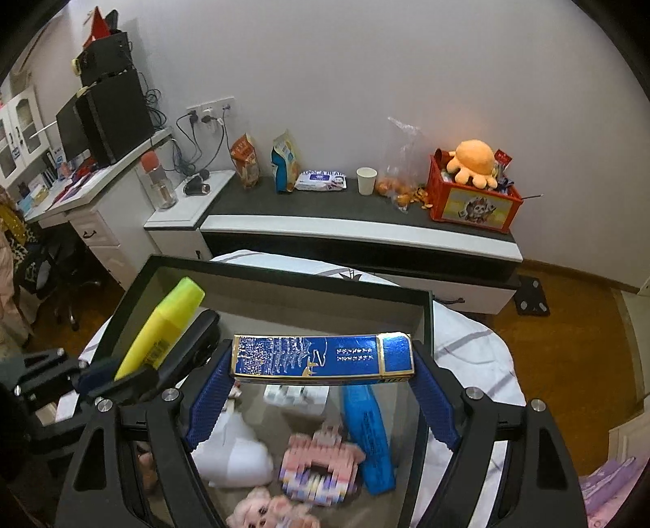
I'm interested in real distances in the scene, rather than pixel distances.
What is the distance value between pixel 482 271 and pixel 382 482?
844 mm

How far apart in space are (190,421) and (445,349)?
21.3 cm

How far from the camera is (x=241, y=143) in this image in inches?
33.35

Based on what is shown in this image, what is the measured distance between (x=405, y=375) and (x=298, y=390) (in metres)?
0.08

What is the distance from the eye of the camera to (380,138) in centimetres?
81.7

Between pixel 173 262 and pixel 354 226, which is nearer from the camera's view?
pixel 173 262

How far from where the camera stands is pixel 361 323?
22.1 centimetres

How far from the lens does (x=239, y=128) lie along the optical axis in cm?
86.8

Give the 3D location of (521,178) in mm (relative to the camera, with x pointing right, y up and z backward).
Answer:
(859, 428, -749)

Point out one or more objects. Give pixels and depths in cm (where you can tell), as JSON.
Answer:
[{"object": "glossy blue carton", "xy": [322, 359], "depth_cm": 10.0}, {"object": "doll", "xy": [263, 510]}]

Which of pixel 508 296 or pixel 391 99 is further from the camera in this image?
pixel 508 296

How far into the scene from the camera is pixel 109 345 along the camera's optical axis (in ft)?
0.57

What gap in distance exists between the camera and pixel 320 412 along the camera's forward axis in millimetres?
139

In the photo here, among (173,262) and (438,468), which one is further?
(173,262)

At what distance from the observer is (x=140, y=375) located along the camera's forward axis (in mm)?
116

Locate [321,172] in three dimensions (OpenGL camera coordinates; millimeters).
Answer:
(6, 438, -965)

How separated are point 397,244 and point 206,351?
659 millimetres

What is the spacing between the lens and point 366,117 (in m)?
0.76
